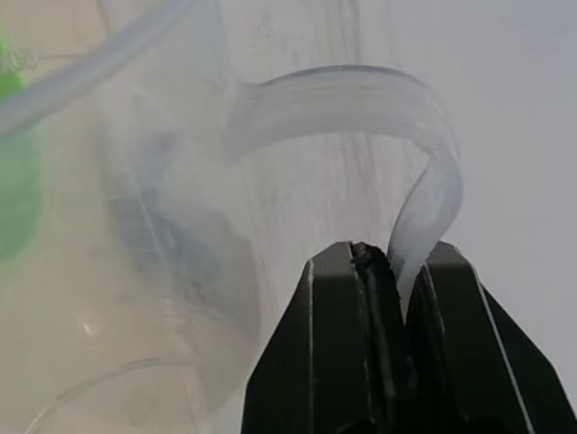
**Question:** depth from camera for the surface at (495, 364)
**Answer:** 6 cm

**Question:** need distance the surface at (358, 315) to the surface at (392, 289)
**Answer:** 1 cm

**Question:** How far from the surface at (454, 325) is the surface at (274, 353)?
**Answer:** 2 cm

**Question:** How much distance separates the camera from the surface at (454, 325)?
**Answer:** 6 cm

**Question:** What's the camera's distance to the surface at (274, 353)?
**Answer:** 7 cm

**Question:** Tell me the distance from the viewpoint to the surface at (358, 315).
**Answer:** 7 cm

**Question:** Work out how far the surface at (392, 289) is from the camera's viewpoint.
**Answer:** 7 cm

